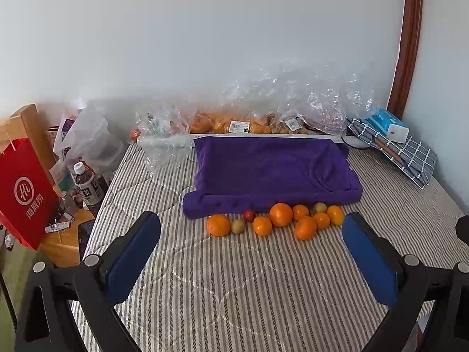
The Euclidean distance from the bottle at (91, 192) to the small red fruit at (248, 215) measures 404 millimetres.
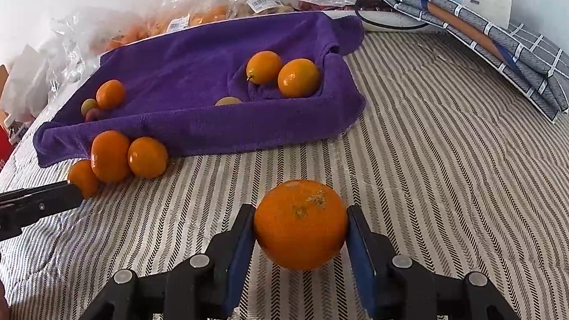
The Euclidean distance from the smooth yellow-orange fruit at (301, 217) to the purple towel at (176, 75) measures 263 millimetres.
